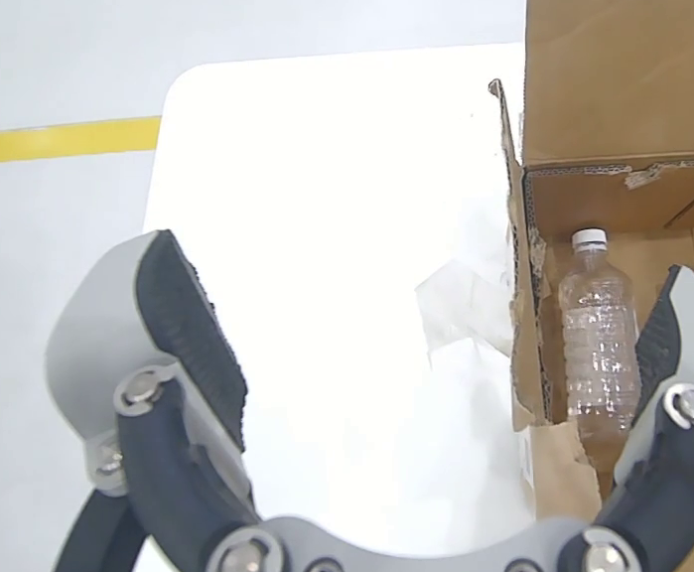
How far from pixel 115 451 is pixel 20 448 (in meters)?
1.417

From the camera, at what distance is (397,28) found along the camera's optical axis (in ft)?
4.053

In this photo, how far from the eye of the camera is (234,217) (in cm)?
54.2

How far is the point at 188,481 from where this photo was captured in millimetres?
78

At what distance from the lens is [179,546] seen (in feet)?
0.237

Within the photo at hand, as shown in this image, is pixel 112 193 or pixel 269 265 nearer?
pixel 269 265

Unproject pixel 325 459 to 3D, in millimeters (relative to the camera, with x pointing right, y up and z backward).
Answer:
(-19, -162, -467)

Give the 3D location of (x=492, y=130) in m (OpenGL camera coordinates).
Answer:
(0.156, 0.168, -0.487)

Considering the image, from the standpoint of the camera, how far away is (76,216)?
4.436 feet

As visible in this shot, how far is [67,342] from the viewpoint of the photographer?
9.9cm

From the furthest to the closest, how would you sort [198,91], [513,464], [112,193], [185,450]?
[112,193], [198,91], [513,464], [185,450]

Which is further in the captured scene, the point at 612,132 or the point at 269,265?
the point at 269,265

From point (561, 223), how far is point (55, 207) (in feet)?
4.543

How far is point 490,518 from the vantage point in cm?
42.0

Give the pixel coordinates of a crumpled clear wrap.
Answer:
[462,311]

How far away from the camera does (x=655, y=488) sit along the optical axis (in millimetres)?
68

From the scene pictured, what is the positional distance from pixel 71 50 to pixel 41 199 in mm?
475

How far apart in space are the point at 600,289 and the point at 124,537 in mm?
390
